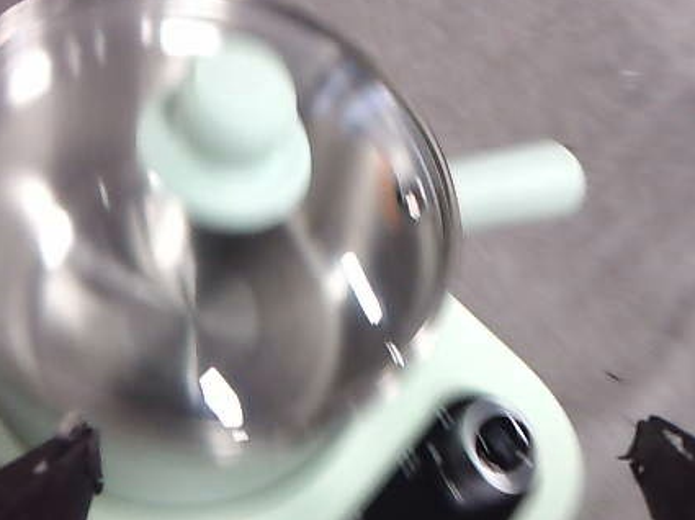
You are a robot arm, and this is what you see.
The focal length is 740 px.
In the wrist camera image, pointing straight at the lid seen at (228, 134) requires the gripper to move up.
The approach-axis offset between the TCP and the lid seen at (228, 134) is 3 inches.
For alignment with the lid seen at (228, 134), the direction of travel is left.
